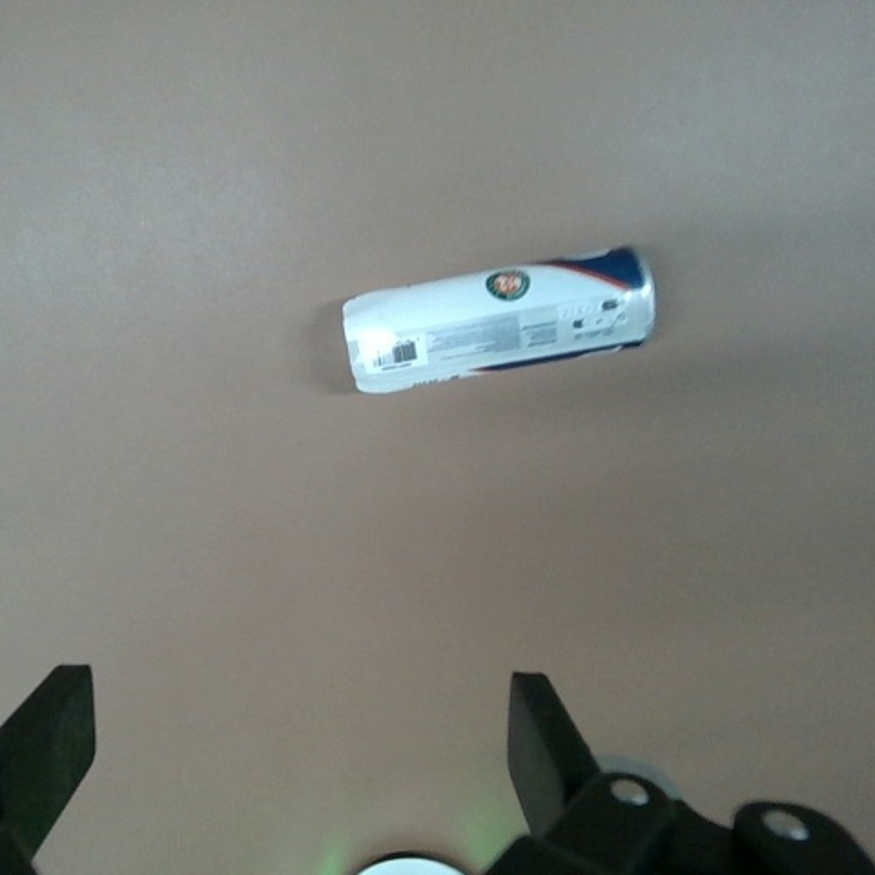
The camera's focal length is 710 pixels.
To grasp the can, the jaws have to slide right.
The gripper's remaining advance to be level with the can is 335 millimetres.
